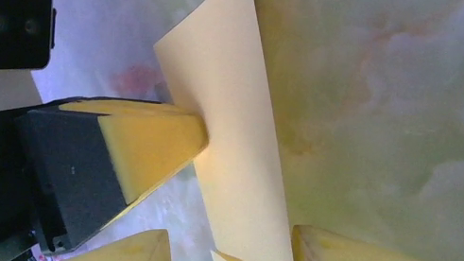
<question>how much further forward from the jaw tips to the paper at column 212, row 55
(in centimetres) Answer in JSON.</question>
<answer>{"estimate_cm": 6.1}</answer>
